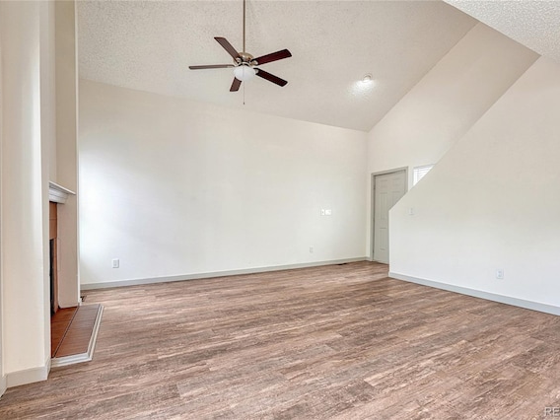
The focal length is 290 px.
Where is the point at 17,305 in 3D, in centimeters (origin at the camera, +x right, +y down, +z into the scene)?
(-167, 61, 194)

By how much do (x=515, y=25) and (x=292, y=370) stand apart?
3.09 m

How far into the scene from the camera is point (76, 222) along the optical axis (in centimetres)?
356

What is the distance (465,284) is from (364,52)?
155 inches

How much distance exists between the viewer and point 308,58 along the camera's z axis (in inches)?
183

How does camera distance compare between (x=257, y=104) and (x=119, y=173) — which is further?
(x=257, y=104)

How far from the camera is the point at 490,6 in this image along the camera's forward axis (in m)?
2.00

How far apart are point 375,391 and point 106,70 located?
503 cm

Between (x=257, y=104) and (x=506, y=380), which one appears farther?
(x=257, y=104)

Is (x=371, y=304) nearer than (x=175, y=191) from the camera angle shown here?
Yes

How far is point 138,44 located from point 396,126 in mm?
4883

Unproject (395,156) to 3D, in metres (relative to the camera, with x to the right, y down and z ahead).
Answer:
(2.48, -1.14, 6.12)

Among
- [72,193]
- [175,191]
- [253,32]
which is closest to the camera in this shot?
[72,193]

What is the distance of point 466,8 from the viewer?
2078mm

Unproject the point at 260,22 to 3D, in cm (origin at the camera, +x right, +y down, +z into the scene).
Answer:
(-25, -253, 395)

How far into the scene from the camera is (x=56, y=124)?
3398 mm

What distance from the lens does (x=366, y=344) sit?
8.09ft

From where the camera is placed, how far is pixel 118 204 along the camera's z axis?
4.55m

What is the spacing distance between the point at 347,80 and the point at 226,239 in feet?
11.9

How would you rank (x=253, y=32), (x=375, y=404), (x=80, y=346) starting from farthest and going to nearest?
(x=253, y=32) → (x=80, y=346) → (x=375, y=404)

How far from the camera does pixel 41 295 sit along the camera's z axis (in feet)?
6.54

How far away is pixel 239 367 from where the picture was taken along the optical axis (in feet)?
7.07

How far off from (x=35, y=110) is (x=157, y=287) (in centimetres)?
316
